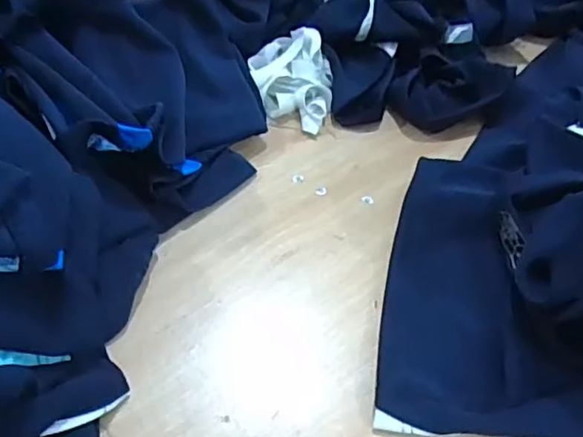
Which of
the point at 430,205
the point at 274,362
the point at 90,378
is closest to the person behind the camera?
the point at 90,378

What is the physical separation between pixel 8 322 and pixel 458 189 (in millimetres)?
380

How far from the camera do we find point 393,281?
0.482 meters

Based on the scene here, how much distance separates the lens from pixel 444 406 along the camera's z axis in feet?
1.351

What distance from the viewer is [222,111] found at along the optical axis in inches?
21.77

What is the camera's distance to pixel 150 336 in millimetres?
440

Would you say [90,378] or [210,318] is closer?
[90,378]

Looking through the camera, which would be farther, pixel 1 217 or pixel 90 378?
pixel 90 378

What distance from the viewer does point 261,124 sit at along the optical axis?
1.886 feet

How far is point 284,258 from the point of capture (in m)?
0.504

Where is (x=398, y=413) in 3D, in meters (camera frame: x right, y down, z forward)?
(0.075, 0.137, 0.408)

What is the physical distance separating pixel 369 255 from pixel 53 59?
12.19 inches

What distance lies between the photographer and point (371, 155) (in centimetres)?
58.7

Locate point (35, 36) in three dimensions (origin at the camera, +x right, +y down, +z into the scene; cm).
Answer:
(-21.2, -15.1, 48.4)

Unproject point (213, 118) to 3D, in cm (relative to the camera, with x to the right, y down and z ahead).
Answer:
(-7.2, -9.3, 54.3)

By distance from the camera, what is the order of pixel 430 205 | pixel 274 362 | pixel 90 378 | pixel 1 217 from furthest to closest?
pixel 430 205
pixel 274 362
pixel 90 378
pixel 1 217

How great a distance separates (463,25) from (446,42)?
0.026m

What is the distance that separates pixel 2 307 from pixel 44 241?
4.9cm

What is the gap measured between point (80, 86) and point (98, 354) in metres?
0.217

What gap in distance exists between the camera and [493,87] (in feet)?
2.041

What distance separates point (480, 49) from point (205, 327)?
454mm

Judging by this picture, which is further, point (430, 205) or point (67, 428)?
point (430, 205)

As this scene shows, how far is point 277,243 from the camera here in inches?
20.20
